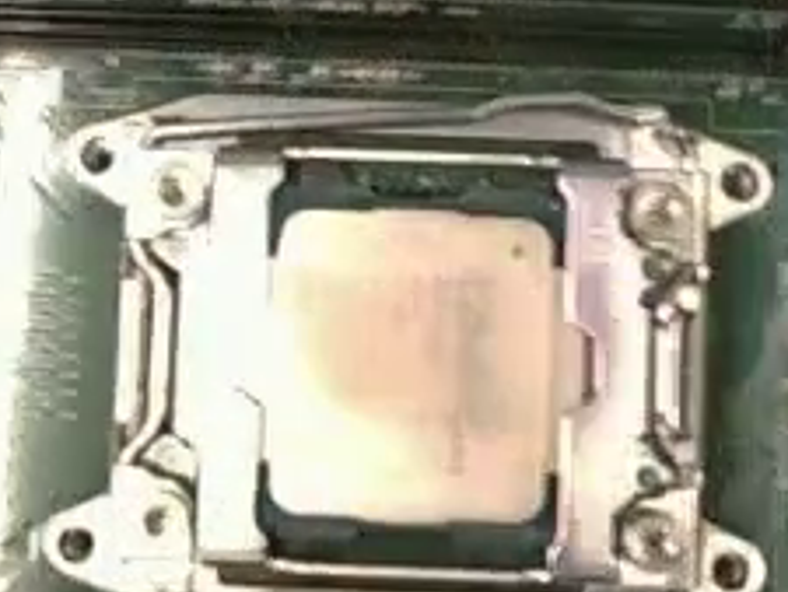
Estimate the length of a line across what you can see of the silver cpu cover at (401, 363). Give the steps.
Actual size ≈ 8.4 cm
Opposite edges: (120, 358), (708, 369)
Size in the image = √((708 − 120)² + (369 − 358)²) = 588 px
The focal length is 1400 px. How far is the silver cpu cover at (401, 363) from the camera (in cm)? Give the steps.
Distance = focal length × actual size ÷ size in the image = 1400 × 8.4 ÷ 588 = 20.0 cm
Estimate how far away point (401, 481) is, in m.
0.194
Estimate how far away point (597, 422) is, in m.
0.195
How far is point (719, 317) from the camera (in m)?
0.203
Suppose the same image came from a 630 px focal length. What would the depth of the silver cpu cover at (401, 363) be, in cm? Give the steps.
Distance = focal length × actual size ÷ size in the image = 630 × 8.4 ÷ 588 = 9.0 cm
